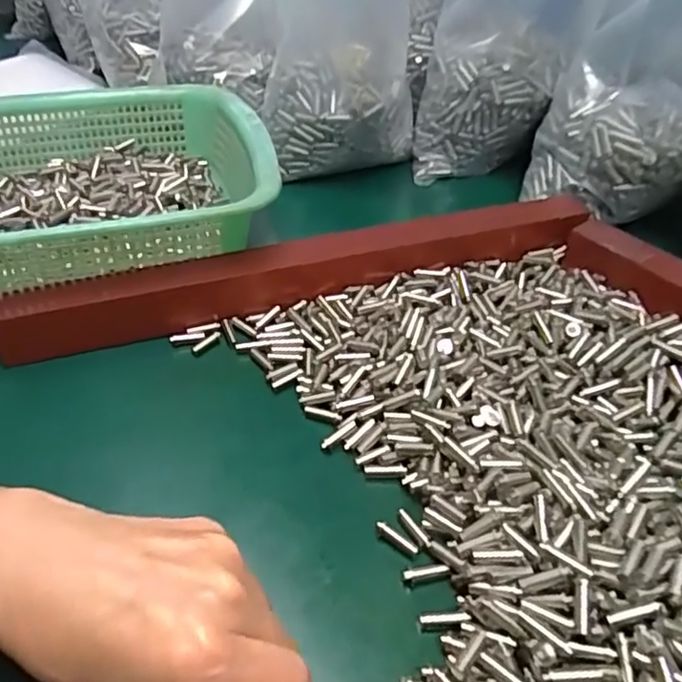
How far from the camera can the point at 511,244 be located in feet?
1.459

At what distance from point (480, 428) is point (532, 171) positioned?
0.264 meters

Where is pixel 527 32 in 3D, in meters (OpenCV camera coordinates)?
(0.156, -0.263, 0.516)

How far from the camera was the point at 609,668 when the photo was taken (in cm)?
25.5

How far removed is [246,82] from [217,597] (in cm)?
45.5

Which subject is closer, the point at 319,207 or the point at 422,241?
the point at 422,241

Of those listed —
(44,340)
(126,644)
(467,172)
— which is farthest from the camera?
(467,172)

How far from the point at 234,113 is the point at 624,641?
1.310ft

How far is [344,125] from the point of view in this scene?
48.3cm

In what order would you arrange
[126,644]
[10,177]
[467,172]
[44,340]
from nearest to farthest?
[126,644]
[44,340]
[10,177]
[467,172]

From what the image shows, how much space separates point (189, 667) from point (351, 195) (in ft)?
1.364

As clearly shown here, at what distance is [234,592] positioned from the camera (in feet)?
0.690

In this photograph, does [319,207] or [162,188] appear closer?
[162,188]

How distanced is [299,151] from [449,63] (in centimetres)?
14.5

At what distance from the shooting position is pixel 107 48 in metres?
0.603

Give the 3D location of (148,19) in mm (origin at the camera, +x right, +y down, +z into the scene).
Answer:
(-198, -332, 589)

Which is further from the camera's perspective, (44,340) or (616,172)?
(616,172)

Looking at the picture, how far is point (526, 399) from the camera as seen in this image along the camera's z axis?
1.136 ft

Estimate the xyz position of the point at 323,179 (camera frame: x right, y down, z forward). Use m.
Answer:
(-0.016, -0.145, 0.537)

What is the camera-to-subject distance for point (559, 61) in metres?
0.488

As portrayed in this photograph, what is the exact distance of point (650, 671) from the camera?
0.815 ft

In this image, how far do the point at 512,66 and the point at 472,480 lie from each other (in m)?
0.353

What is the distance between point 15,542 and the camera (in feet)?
0.711
